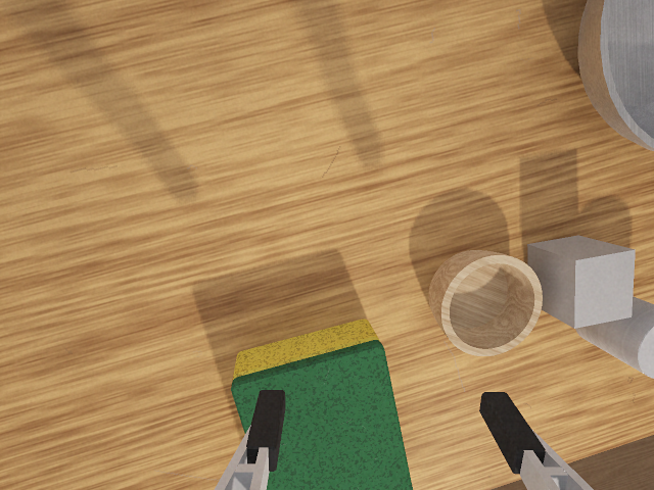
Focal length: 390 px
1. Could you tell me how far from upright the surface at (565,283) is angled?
0 degrees
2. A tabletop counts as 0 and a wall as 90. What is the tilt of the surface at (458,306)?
0 degrees
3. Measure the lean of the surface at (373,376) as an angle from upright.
90 degrees
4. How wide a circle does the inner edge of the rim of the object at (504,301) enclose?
4 centimetres
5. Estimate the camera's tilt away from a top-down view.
15 degrees
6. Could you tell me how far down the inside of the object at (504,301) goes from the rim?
2 centimetres
